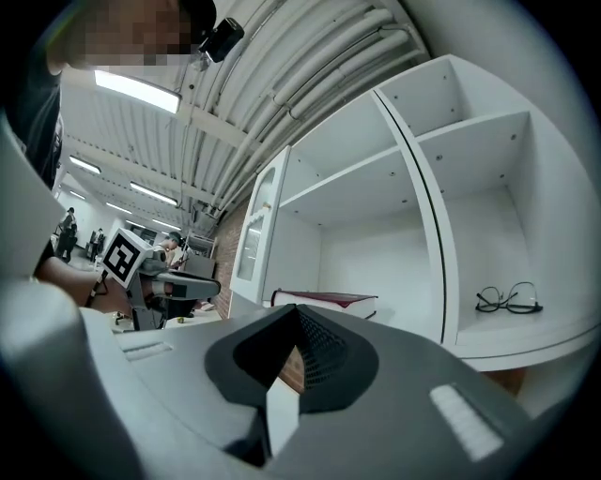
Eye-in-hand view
* **the surface at (394, 128) camera depth:** 216 mm
* **sensor-to-surface at (222, 167) distance:** 2040 mm
* **Euclidean the surface at (395, 182)–the surface at (309, 144):** 413 mm
* **the surface at (185, 290) range from camera:** 166 mm
* **measured distance the surface at (235, 142) to the surface at (185, 290):** 1770 mm
